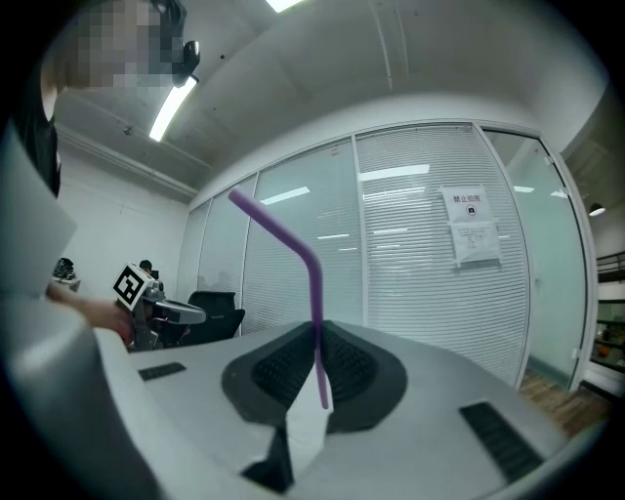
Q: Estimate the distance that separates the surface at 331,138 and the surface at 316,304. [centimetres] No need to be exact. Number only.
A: 151
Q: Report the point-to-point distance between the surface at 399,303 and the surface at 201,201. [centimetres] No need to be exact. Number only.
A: 310
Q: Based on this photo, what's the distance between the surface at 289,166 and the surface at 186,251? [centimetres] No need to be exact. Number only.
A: 233
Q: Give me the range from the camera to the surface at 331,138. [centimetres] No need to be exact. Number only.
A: 117
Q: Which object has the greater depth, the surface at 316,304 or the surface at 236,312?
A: surface at 236,312
